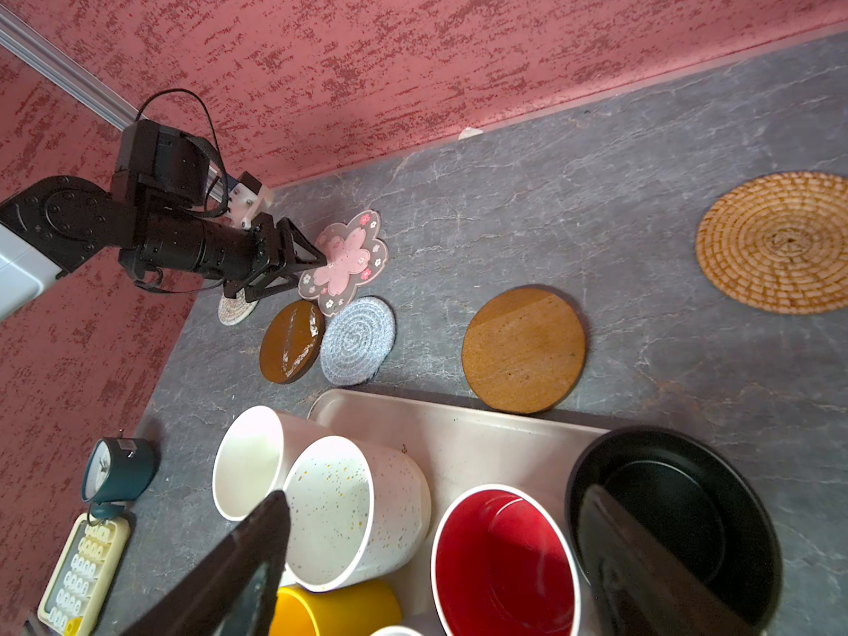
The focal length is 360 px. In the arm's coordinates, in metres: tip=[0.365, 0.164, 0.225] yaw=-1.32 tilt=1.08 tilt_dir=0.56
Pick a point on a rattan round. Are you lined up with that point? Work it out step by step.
Rattan round: pixel (802, 243)
Going straight down, the gripper lands at: (548, 527)
Error right in the picture ≈ 0.184 m
Error up in the picture ≈ 0.162 m
Picture right, in the arm's axes = (cos(yaw), sin(yaw)) = (cos(-1.32), sin(-1.32)) = (0.248, -0.969)
Picture up, in the arm's axes = (-sin(yaw), cos(yaw)) = (0.969, 0.248)
Move = error right × picture right + error up × picture up = 0.184 × (0.248, -0.969) + 0.162 × (0.969, 0.248) = (0.203, -0.138) m
Goal = tip + move = (0.365, 0.164) + (0.203, -0.138) = (0.568, 0.026) m
Distance to move = √(0.203² + (-0.138)²) = 0.245 m
Lined up (within 0.02 m)? 0.245 ≥ 0.02, so no
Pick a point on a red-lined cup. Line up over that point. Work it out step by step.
Red-lined cup: pixel (500, 561)
Going straight down, the gripper lands at: (548, 527)
Error right in the picture ≈ -0.057 m
Error up in the picture ≈ -0.020 m
Picture right, in the arm's axes = (cos(yaw), sin(yaw)) = (cos(-1.32), sin(-1.32)) = (0.248, -0.969)
Picture up, in the arm's axes = (-sin(yaw), cos(yaw)) = (0.969, 0.248)
Move = error right × picture right + error up × picture up = -0.057 × (0.248, -0.969) + (-0.020) × (0.969, 0.248) = (-0.034, 0.050) m
Goal = tip + move = (0.365, 0.164) + (-0.034, 0.050) = (0.331, 0.214) m
Distance to move = √((-0.034)² + 0.050²) = 0.060 m
Already lined up (within 0.02 m)? 0.060 ≥ 0.02, so no
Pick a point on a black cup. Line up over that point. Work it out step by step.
Black cup: pixel (699, 496)
Going straight down, the gripper lands at: (548, 527)
Error right in the picture ≈ 0.076 m
Error up in the picture ≈ 0.017 m
Picture right, in the arm's axes = (cos(yaw), sin(yaw)) = (cos(-1.32), sin(-1.32)) = (0.248, -0.969)
Picture up, in the arm's axes = (-sin(yaw), cos(yaw)) = (0.969, 0.248)
Move = error right × picture right + error up × picture up = 0.076 × (0.248, -0.969) + 0.017 × (0.969, 0.248) = (0.035, -0.069) m
Goal = tip + move = (0.365, 0.164) + (0.035, -0.069) = (0.400, 0.095) m
Distance to move = √(0.035² + (-0.069)²) = 0.077 m
Already lined up (within 0.02 m)? 0.077 ≥ 0.02, so no
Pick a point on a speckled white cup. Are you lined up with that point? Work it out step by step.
Speckled white cup: pixel (335, 507)
Going straight down, the gripper lands at: (548, 527)
Error right in the picture ≈ -0.193 m
Error up in the picture ≈ 0.014 m
Picture right, in the arm's axes = (cos(yaw), sin(yaw)) = (cos(-1.32), sin(-1.32)) = (0.248, -0.969)
Picture up, in the arm's axes = (-sin(yaw), cos(yaw)) = (0.969, 0.248)
Move = error right × picture right + error up × picture up = -0.193 × (0.248, -0.969) + 0.014 × (0.969, 0.248) = (-0.034, 0.190) m
Goal = tip + move = (0.365, 0.164) + (-0.034, 0.190) = (0.331, 0.354) m
Distance to move = √((-0.034)² + 0.190²) = 0.193 m
Lined up (within 0.02 m)? 0.193 ≥ 0.02, so no
